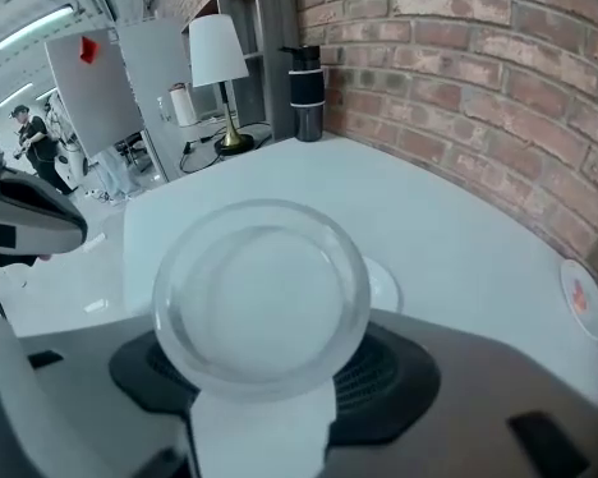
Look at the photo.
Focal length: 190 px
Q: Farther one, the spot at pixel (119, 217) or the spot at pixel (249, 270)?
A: the spot at pixel (119, 217)
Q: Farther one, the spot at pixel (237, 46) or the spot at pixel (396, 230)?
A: the spot at pixel (237, 46)
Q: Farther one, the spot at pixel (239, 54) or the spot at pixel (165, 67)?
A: the spot at pixel (165, 67)
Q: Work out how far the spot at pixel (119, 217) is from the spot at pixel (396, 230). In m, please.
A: 2.191 m
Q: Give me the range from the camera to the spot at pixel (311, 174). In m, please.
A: 0.381 m
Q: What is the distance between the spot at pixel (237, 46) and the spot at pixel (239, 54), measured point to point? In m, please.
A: 0.021 m
